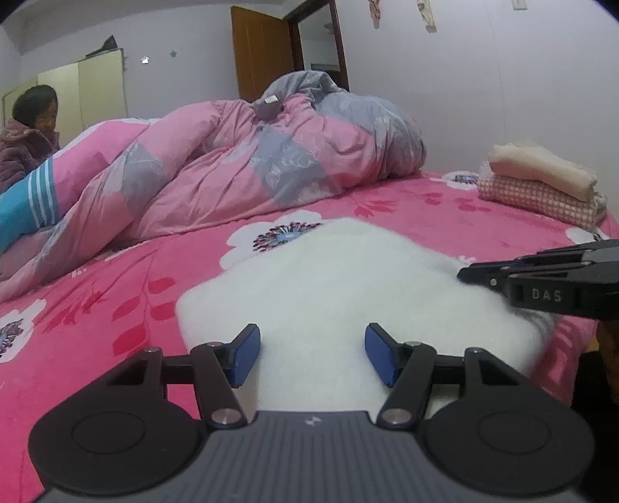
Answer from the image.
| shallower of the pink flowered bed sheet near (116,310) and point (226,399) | point (226,399) |
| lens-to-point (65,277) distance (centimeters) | 46.4 |
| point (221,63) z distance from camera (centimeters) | 206.2 |
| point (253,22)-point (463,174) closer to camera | point (463,174) |
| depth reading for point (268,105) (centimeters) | 80.7 |
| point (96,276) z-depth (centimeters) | 45.6 |
